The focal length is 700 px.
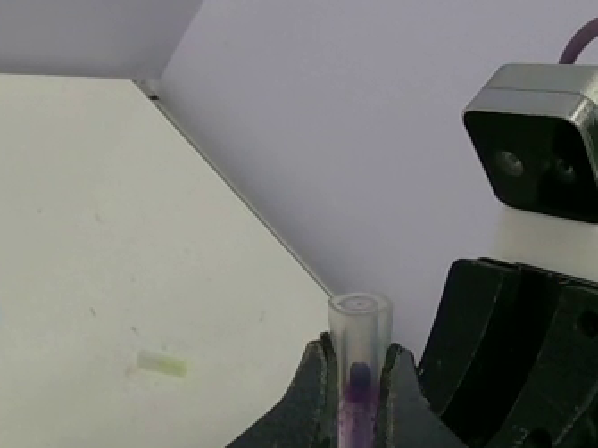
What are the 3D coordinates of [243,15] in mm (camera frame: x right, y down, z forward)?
(-65, -257, 904)

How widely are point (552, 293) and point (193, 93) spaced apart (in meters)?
0.822

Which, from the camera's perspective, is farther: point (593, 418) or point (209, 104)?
point (209, 104)

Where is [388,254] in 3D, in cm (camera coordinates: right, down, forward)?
(10.9, 3.7, 84.3)

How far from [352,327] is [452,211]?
676mm

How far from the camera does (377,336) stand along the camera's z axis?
0.139 m

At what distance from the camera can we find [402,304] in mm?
843

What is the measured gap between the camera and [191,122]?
3.192ft

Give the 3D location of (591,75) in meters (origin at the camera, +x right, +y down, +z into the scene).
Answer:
(0.080, -0.041, 0.185)

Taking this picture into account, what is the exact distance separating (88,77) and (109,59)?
0.036 m

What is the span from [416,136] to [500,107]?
61.8 centimetres

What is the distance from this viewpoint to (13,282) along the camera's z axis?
581 mm

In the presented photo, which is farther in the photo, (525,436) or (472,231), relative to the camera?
(472,231)

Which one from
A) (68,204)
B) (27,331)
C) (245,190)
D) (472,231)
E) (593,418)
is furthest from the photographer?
(245,190)

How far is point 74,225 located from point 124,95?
273mm

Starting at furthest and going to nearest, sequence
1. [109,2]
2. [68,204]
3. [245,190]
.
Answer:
[245,190]
[109,2]
[68,204]

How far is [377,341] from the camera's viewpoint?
0.457 feet

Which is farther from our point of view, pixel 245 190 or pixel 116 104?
pixel 245 190

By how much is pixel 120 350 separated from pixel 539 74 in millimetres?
470

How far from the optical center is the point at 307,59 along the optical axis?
864 mm

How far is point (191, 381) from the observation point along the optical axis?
0.604 m

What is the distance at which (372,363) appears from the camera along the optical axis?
134mm

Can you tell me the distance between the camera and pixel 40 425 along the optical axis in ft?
1.634
